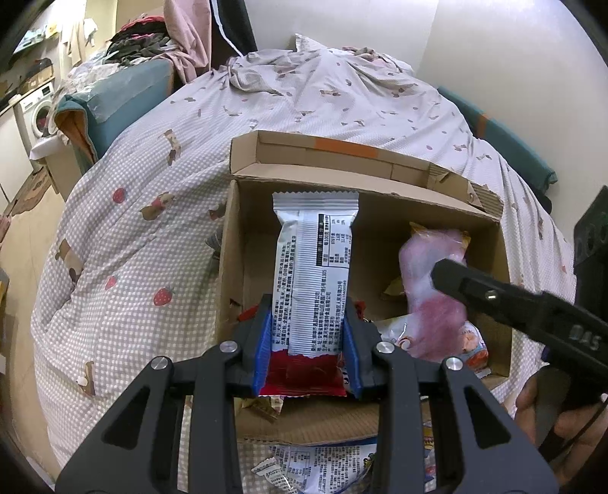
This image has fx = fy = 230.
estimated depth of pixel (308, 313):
101 millimeters.
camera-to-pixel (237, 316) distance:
187 millimeters.
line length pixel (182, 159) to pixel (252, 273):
255 millimeters.
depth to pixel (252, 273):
234 millimeters.
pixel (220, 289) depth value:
129 millimeters.
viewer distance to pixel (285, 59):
832 millimeters.
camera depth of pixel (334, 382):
101 millimeters.
